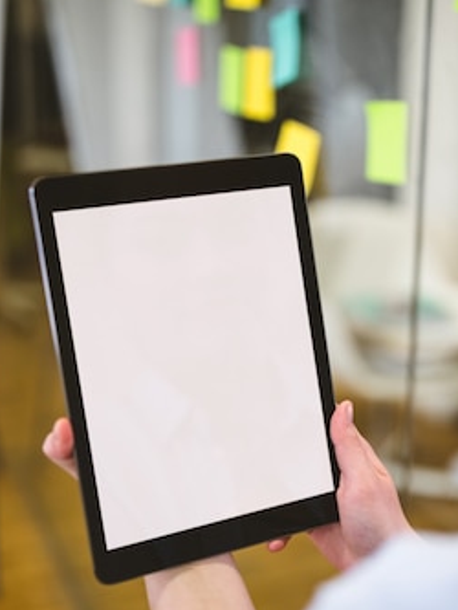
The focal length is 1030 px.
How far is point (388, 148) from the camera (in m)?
1.347
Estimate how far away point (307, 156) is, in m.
1.460
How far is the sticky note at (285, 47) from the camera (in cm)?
148.8
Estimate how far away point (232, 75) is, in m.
1.690
